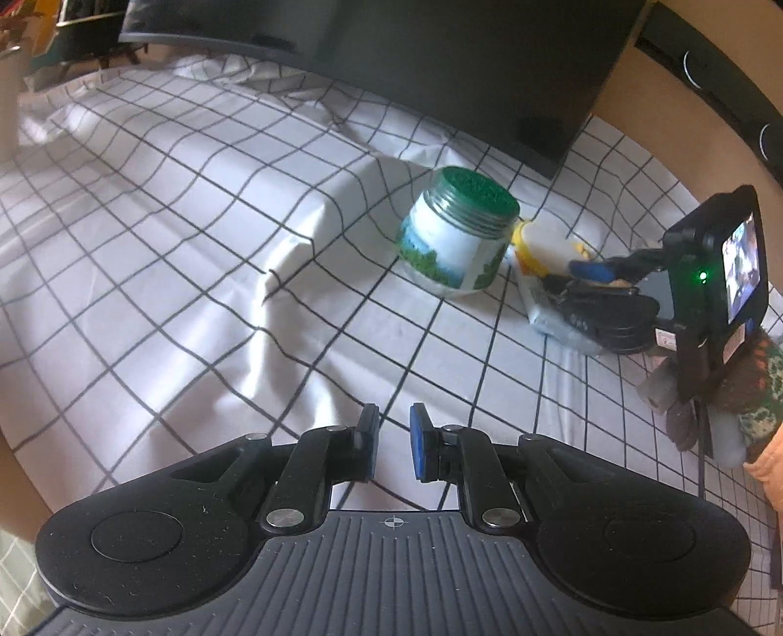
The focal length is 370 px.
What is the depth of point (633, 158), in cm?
36.5
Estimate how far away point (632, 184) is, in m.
0.394
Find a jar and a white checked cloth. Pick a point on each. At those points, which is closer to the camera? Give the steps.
Jar: pixel (455, 235), depth ≈ 23.9 cm
White checked cloth: pixel (202, 283), depth ≈ 21.1 cm
Comparison: 21.1 < 23.9
Closer to the camera: white checked cloth
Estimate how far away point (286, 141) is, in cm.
29.3
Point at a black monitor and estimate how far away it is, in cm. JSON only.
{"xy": [515, 74], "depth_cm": 29.0}
